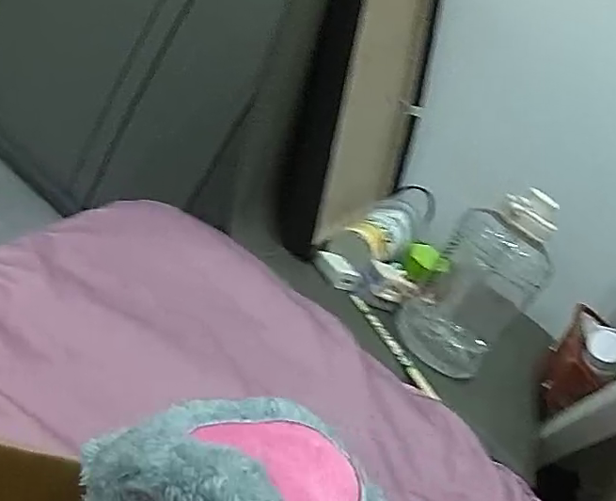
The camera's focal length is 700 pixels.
Query: Estimate the distance between the camera and the spot at (7, 249). (in cm)
Result: 49.5cm from the camera.
Query: Find the depth of the spot at (556, 195). (in cm)
Result: Somewhere near 101.4cm.
Query: what depth is the spot at (64, 37) at
(in cm)
Result: 131.9cm, roughly.
Query: Need to know the nearer one: the spot at (319, 28) or the spot at (86, 6).
Result: The spot at (319, 28), I think.
